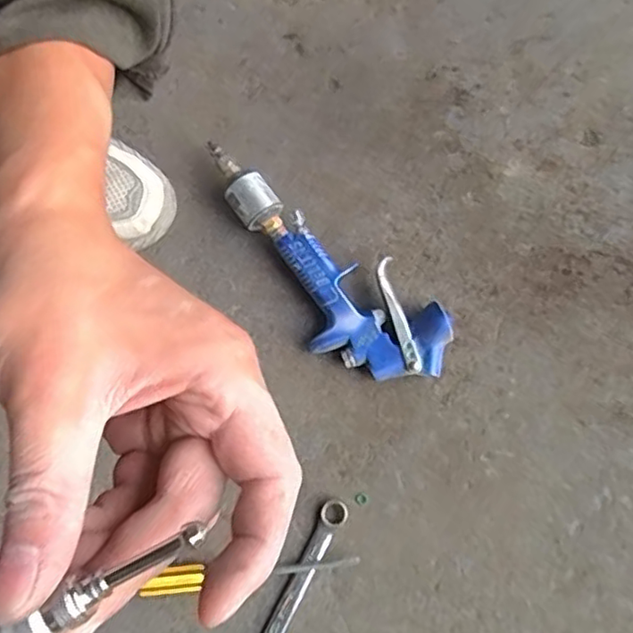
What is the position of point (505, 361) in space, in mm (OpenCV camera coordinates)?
(167, 38, 545)

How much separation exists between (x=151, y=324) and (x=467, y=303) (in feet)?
1.35

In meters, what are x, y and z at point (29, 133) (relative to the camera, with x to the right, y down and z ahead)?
(-0.101, -0.065, 0.218)

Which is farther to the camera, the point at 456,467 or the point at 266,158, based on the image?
the point at 266,158

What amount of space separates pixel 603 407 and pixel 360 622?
268mm

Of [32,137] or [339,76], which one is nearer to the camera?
[32,137]

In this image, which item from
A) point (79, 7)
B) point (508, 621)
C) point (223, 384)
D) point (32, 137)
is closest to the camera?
point (223, 384)

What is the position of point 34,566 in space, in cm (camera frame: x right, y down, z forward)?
(-7.1, 6.3, 16.4)

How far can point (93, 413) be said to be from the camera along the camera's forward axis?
7.12 inches

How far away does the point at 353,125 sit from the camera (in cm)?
59.7

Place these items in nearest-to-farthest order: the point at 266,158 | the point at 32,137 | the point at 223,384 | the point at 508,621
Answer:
1. the point at 223,384
2. the point at 32,137
3. the point at 508,621
4. the point at 266,158

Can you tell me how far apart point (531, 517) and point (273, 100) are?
17.55 inches

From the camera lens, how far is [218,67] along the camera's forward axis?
613 mm

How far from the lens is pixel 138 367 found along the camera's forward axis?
0.19m

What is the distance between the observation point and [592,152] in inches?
23.32

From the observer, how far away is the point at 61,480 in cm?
17.3

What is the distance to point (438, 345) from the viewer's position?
518 millimetres

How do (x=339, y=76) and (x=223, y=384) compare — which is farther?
(x=339, y=76)

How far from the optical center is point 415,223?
1.890 ft

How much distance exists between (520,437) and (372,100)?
1.143ft

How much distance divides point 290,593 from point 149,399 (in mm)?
361

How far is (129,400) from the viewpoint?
18.7 cm

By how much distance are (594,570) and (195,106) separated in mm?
543
